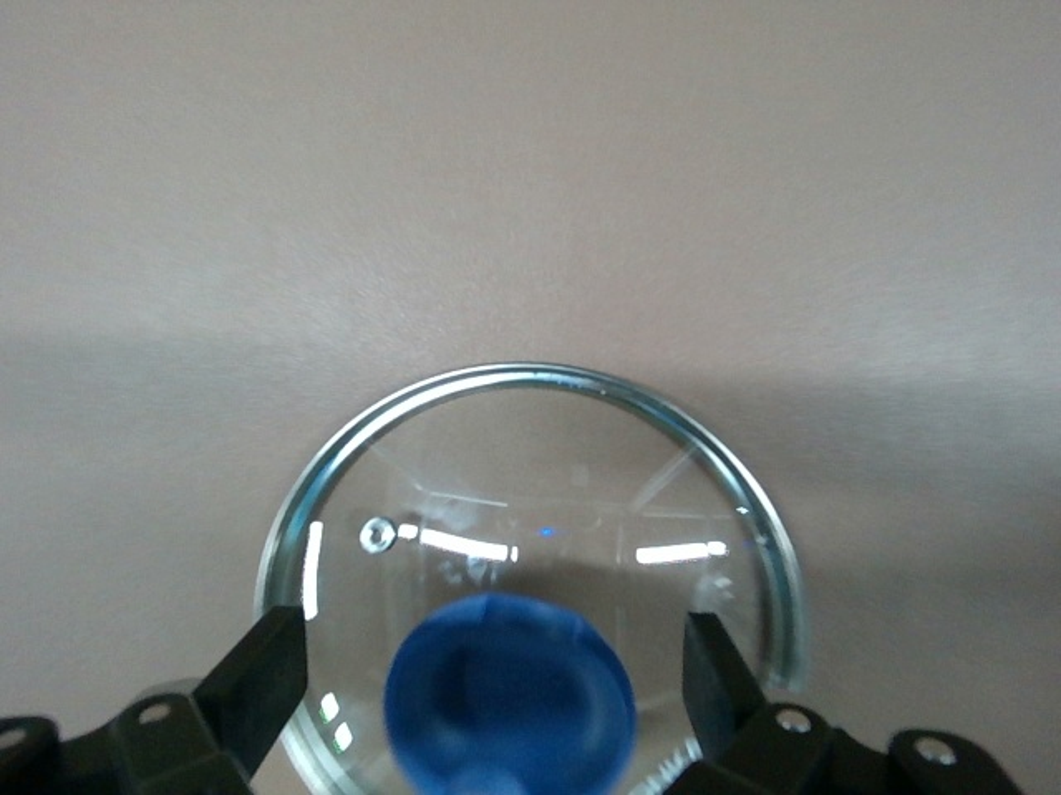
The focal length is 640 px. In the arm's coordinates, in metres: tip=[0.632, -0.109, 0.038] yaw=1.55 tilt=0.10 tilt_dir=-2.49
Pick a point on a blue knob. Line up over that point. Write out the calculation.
Blue knob: at (509, 696)
Where the gripper would land: (495, 647)
Offset right in the picture: about 0.004 m
Offset up in the picture: about -0.012 m
Picture right, in the arm's axes = (cos(yaw), sin(yaw)) = (cos(1.55), sin(1.55)) = (0.021, 1.000)
Picture up, in the arm's axes = (-sin(yaw), cos(yaw)) = (-1.000, 0.021)
Move = offset right * picture right + offset up * picture up = 0.004 * (0.021, 1.000) + (-0.012) * (-1.000, 0.021) = (0.012, 0.004) m
Goal = tip + move = (0.632, -0.109) + (0.012, 0.004) = (0.644, -0.105) m
Distance to move = sqrt(0.012^2 + 0.004^2) = 0.013 m
Lined up before the move (within 0.02 m)? 0.013 < 0.02, so yes
